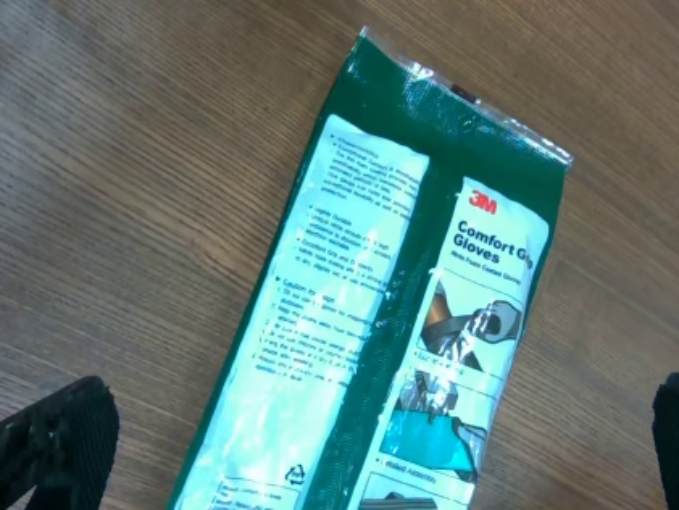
<question>How far left/right, up/down and in/out from the fingertips is the packet located at column 349, row 413, in cm? Round it. Positive means right and up and forward.</question>
<answer>-2, -10, 9</answer>
